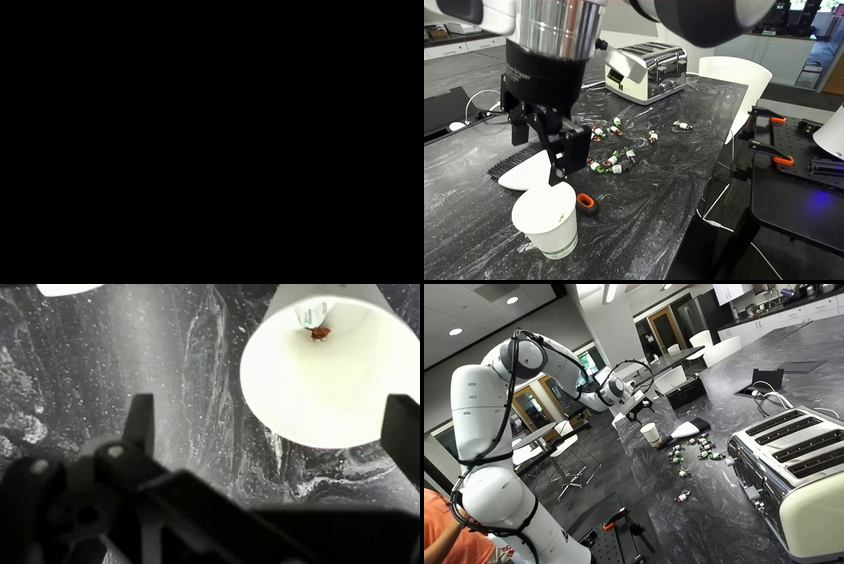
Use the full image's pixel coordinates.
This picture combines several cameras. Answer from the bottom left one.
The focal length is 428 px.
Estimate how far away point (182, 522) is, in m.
0.083
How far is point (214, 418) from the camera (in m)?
0.381
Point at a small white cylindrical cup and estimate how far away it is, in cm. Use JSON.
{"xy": [329, 399], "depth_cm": 24.0}
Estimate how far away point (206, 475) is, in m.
0.422
